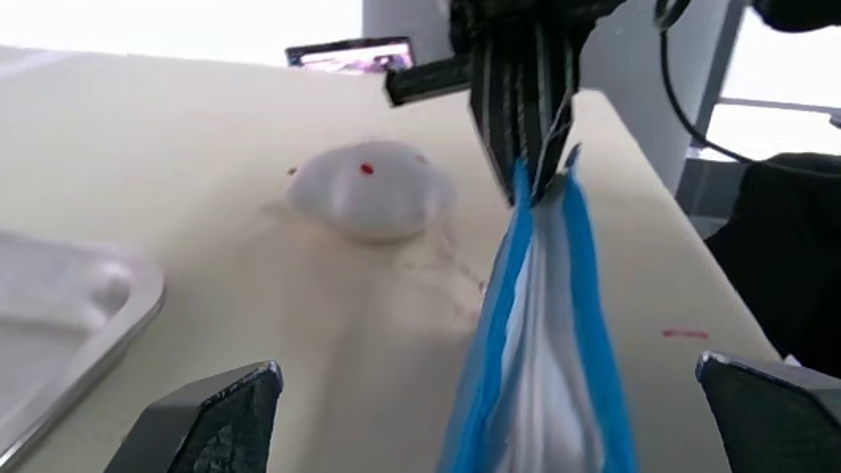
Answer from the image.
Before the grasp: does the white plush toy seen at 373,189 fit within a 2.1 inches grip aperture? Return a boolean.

false

